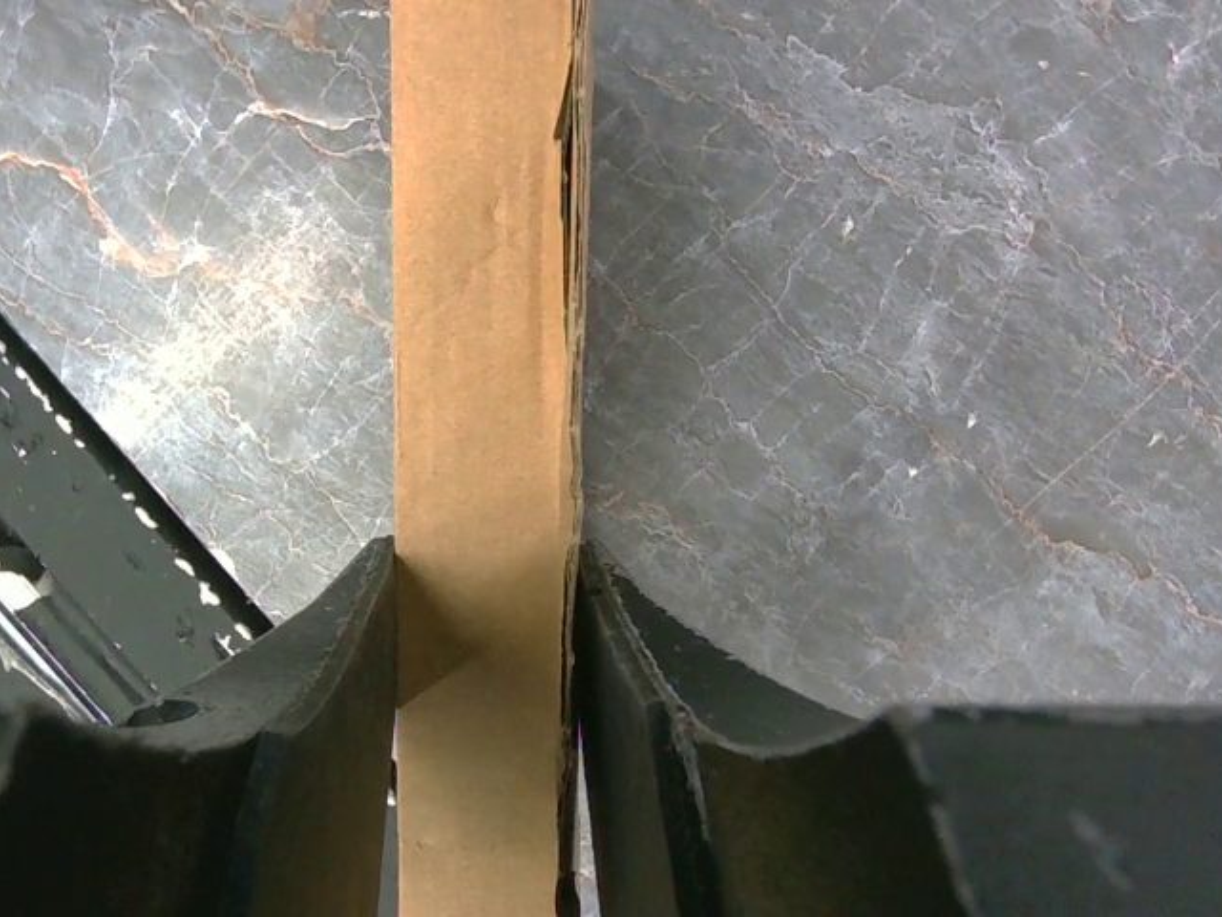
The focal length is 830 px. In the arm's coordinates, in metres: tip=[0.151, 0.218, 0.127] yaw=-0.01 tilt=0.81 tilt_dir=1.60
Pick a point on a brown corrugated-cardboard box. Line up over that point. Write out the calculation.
Brown corrugated-cardboard box: at (491, 65)
Going straight down, the gripper lands at: (487, 553)
Gap right in the picture: about 0.001 m
Gap up in the picture: about 0.080 m
Picture right, in the arm's axes = (cos(yaw), sin(yaw)) = (cos(-0.01), sin(-0.01)) = (1.000, -0.010)
Picture up, in the arm's axes = (-sin(yaw), cos(yaw)) = (0.010, 1.000)
Move = gap right * picture right + gap up * picture up = 0.001 * (1.000, -0.010) + 0.080 * (0.010, 1.000) = (0.002, 0.080) m
New position = tip + move = (0.151, 0.218) + (0.002, 0.080) = (0.153, 0.298) m
Length of the move = sqrt(0.002^2 + 0.080^2) = 0.080 m
Lined up before moving (within 0.02 m)? 0.080 >= 0.02, so no
